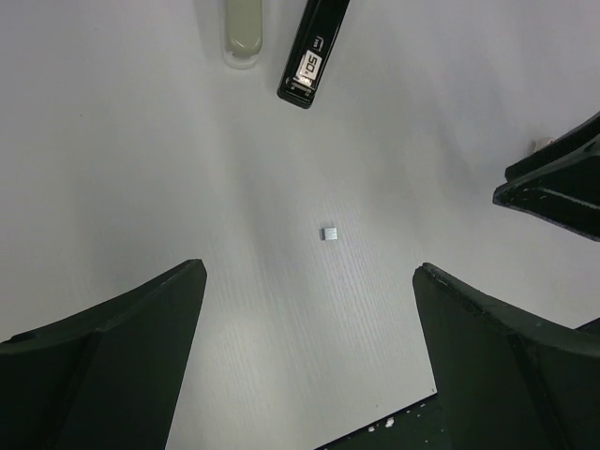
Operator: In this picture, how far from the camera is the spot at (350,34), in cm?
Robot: Approximately 34.5 cm.
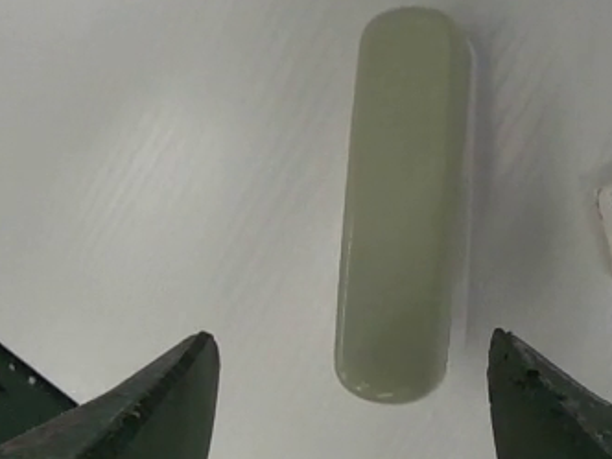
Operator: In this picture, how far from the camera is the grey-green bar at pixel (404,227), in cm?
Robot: Approximately 18.5 cm.
